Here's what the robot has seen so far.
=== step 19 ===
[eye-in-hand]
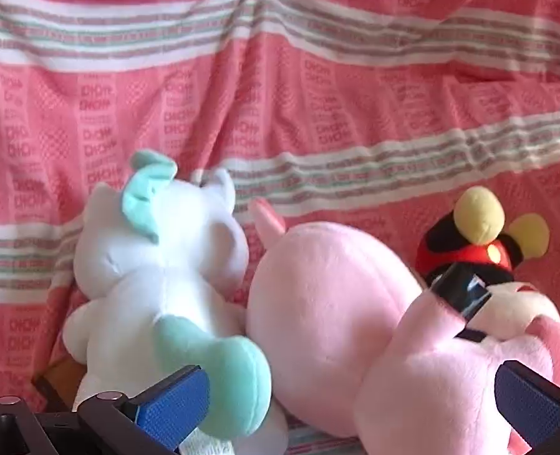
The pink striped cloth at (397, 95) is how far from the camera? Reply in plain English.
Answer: 54.1 cm or so.
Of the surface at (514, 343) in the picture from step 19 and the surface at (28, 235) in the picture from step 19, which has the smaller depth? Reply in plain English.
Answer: The surface at (514, 343) in the picture from step 19 is closer.
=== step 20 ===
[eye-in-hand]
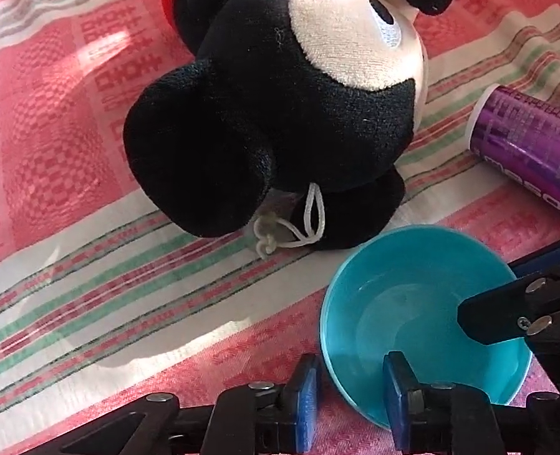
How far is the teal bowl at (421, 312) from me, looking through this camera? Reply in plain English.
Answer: It's 15.5 cm away.
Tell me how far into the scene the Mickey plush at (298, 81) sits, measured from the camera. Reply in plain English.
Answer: Around 13.0 cm.
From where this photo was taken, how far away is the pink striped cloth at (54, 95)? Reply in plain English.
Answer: Roughly 24.0 cm.
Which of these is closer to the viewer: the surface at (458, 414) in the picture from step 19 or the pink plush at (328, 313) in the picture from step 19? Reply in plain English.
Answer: Closer: the surface at (458, 414) in the picture from step 19
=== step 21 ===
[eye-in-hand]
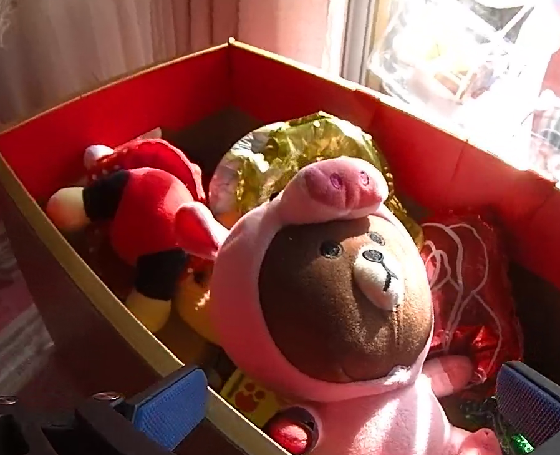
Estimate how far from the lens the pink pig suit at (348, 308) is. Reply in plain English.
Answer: Depth: 21.7 cm.
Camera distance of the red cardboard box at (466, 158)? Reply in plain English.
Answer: I'd estimate 32.2 cm.
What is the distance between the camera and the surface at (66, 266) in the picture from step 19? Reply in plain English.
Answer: Its depth is about 39.9 cm.
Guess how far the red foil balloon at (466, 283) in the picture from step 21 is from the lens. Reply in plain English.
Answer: That's 28.3 cm.
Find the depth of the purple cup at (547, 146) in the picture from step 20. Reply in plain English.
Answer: Depth: 16.2 cm.
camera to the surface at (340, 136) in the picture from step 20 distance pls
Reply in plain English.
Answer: 13.7 cm.
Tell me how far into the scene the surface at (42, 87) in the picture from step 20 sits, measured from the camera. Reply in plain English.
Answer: I'd estimate 24.4 cm.
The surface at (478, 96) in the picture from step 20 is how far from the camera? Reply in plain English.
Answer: 21.7 cm or so.
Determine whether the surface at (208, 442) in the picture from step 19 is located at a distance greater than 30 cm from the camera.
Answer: no
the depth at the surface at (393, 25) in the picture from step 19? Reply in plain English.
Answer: 55.9 cm or so.
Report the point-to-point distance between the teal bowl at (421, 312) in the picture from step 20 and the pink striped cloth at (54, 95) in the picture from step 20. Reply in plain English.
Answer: approx 22.8 cm
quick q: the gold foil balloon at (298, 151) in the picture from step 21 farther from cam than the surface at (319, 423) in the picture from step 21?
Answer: yes
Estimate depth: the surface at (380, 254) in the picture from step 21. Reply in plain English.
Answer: Maybe 23.1 cm.
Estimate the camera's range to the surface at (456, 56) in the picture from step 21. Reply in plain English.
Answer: The depth is 71.5 cm.
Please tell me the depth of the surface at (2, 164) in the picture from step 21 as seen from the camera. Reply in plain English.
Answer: 25.9 cm or so.
